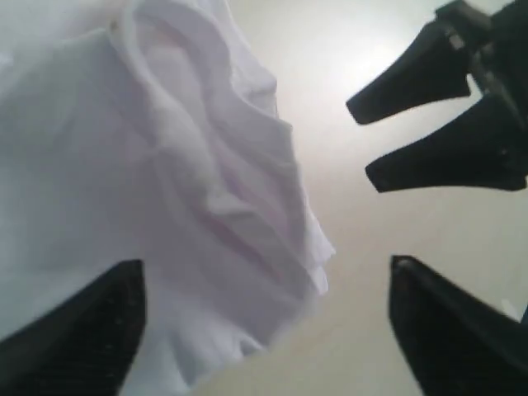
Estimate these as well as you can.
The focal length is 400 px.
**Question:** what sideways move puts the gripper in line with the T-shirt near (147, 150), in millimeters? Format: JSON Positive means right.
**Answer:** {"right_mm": -60}

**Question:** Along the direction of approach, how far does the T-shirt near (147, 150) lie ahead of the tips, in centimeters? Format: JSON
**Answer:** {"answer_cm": 9.8}

